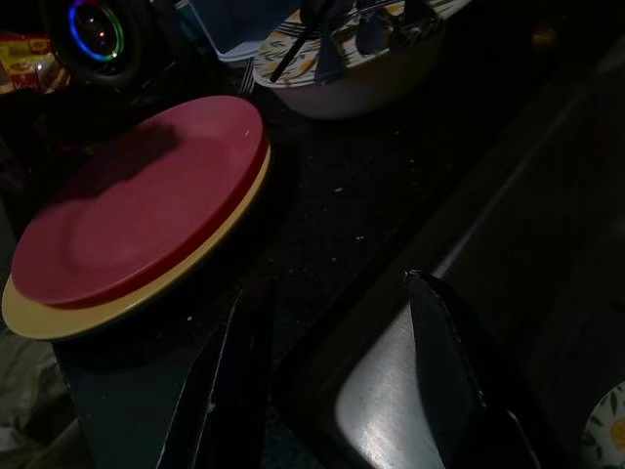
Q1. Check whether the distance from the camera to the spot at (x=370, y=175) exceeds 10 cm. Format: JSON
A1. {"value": true}

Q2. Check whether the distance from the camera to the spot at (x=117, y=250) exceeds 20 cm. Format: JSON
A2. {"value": true}

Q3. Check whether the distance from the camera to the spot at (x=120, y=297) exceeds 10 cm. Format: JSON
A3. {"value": true}

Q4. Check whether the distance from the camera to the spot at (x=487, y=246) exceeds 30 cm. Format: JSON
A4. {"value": false}

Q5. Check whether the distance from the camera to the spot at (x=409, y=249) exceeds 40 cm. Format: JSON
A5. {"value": false}

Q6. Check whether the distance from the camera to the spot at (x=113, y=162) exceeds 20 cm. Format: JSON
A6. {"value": true}

